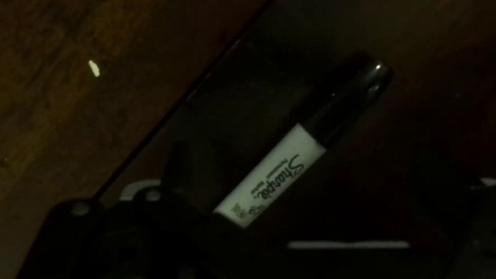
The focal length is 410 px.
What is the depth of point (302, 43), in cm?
21.4
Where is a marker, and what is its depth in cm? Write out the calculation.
Location: (347, 95)
Edge pixels: (291, 129), (320, 157)
Size in the image = sqrt((320 - 291)**2 + (157 - 129)**2) = 40 px
True size ~ 2.2 cm
Distance = focal length * true size / size in the image = 410 * 2.2 / 40 = 22.6 cm
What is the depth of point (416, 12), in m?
0.212
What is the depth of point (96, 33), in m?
0.209
